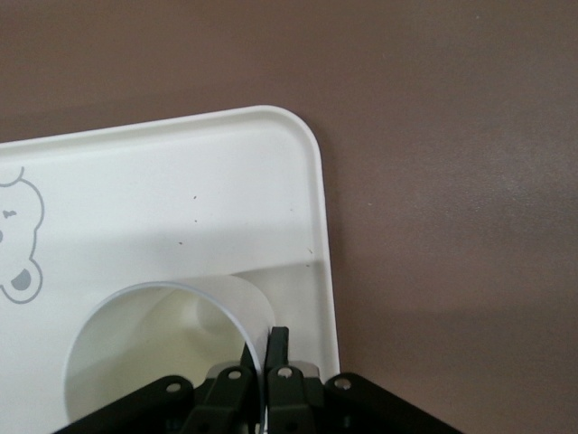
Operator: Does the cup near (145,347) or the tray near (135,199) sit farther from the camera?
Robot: The tray
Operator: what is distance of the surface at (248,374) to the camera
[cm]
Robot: 11.7 centimeters
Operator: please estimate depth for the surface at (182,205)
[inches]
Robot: 8.3 inches
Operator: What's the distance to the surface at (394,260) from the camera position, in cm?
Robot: 19.6 centimeters
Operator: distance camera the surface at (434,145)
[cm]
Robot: 19.3 centimeters
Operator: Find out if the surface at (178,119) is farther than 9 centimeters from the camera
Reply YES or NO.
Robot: YES
